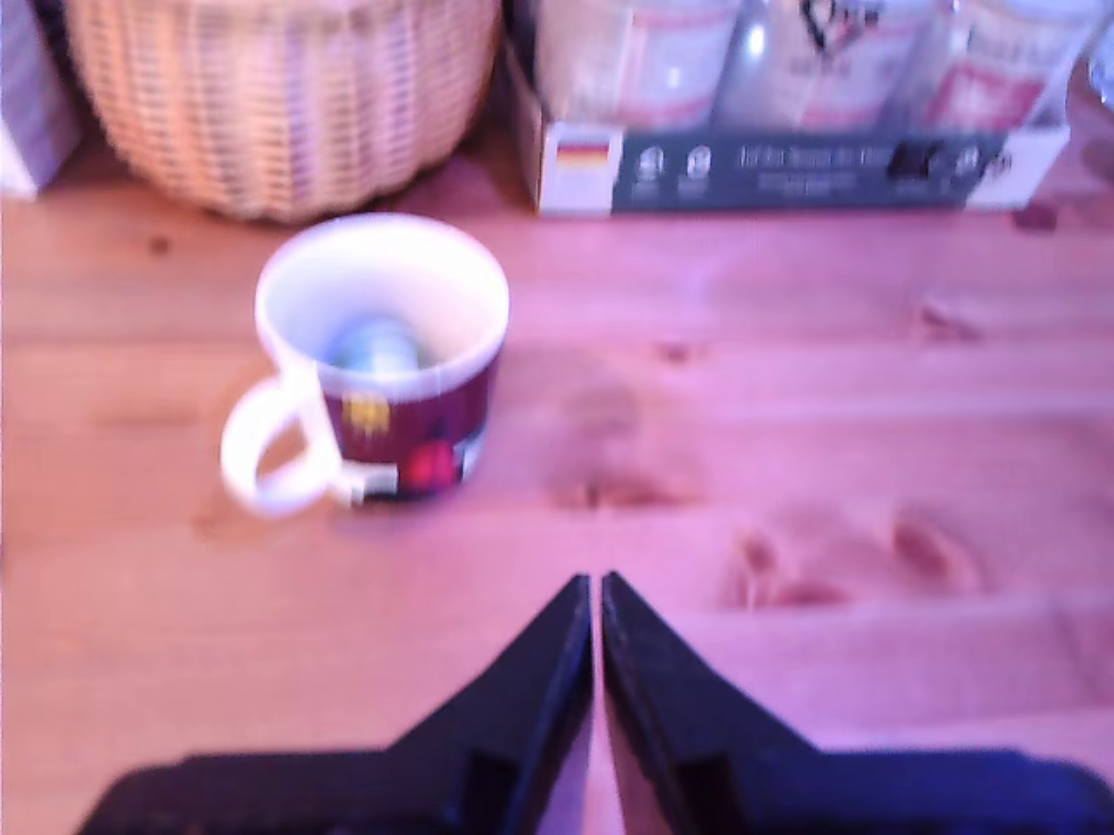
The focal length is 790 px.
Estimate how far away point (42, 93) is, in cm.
38.3
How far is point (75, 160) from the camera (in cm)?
41.6
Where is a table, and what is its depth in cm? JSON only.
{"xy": [834, 400], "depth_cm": 36.9}
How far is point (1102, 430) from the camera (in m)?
0.376
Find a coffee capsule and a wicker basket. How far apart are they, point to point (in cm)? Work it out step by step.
Coffee capsule: at (373, 345), depth ≈ 30.8 cm
Wicker basket: at (279, 96), depth ≈ 33.6 cm
Gap across the image ≈ 11.7 cm
Depth gap = 33.6 − 30.8 = 2.8 cm
Straight-line distance = √(gap across the image² + depth gap²) = √(11.7² + 2.8²) = 12.0 cm
